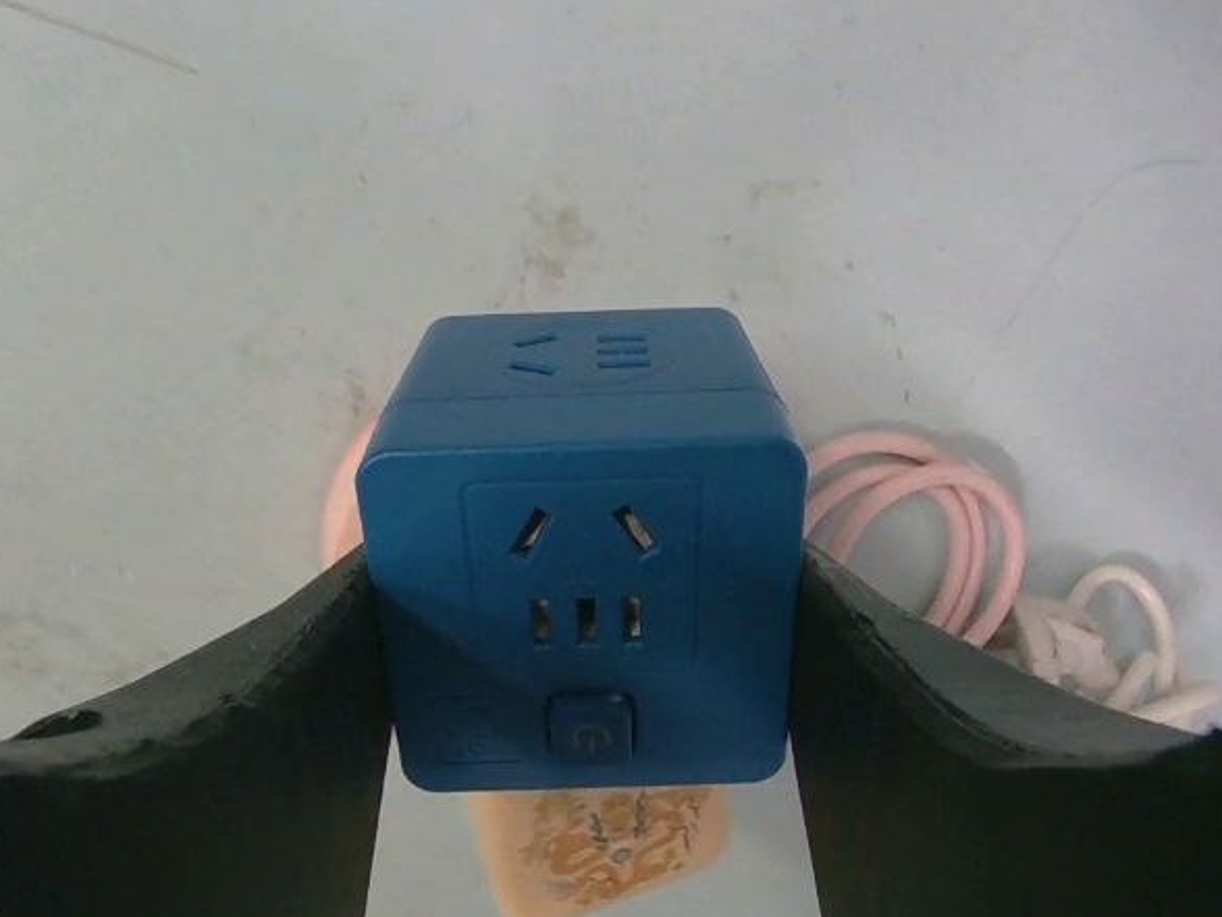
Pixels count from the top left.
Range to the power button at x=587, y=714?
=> 12.9 centimeters.
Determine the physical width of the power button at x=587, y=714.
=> 1.2 centimeters.
